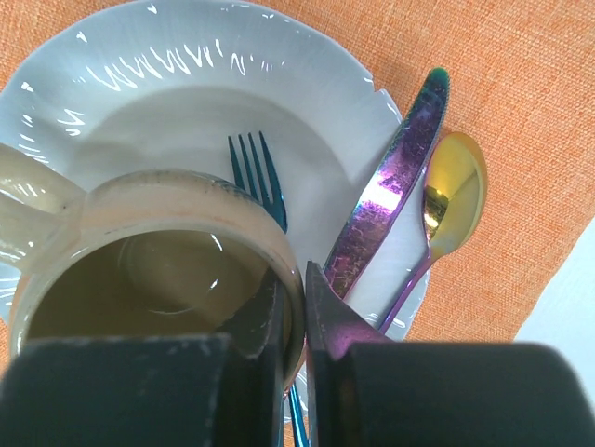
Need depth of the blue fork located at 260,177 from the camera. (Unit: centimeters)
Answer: 17.4 cm
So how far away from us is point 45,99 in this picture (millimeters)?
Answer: 143 mm
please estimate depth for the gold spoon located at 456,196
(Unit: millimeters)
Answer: 158 mm
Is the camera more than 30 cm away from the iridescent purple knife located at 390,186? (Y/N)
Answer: N
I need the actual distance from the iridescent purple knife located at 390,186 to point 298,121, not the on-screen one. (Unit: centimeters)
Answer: 4.8 cm
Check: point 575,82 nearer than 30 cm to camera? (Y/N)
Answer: Y
